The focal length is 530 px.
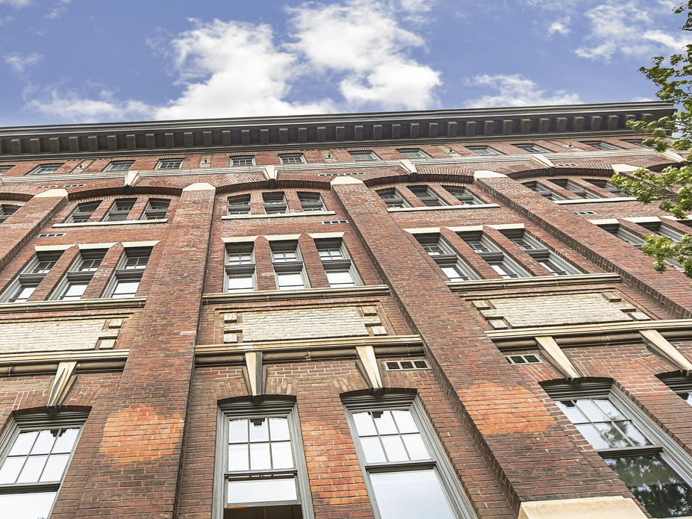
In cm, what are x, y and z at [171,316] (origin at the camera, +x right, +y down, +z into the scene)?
(-328, 104, 965)

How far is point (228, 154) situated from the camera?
19847 mm

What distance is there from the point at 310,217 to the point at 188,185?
478 cm

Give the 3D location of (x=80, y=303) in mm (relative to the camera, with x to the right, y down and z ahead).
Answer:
(-5439, 905, 10281)

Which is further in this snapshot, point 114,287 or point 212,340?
point 114,287

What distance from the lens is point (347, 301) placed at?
36.5ft

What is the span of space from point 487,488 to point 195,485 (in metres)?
3.70

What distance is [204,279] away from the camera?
37.9ft

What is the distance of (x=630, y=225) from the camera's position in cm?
1554

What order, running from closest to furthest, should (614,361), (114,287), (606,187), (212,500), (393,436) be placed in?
(212,500), (393,436), (614,361), (114,287), (606,187)

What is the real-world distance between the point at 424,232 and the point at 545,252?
2916 millimetres

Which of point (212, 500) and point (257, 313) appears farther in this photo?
point (257, 313)

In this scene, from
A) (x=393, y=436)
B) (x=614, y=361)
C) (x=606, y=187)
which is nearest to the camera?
(x=393, y=436)

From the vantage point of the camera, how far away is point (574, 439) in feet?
26.2

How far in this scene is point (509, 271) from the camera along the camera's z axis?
13.5m

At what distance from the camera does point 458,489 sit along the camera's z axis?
7.56 metres

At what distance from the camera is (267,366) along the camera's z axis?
902 centimetres

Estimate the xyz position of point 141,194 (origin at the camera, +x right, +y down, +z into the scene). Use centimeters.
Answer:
(-687, -217, 1683)

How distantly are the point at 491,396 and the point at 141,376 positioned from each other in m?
5.26

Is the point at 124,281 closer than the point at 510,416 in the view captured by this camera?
No

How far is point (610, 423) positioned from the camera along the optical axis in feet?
29.5

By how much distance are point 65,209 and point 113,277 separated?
5.23 meters

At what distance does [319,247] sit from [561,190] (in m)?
8.83
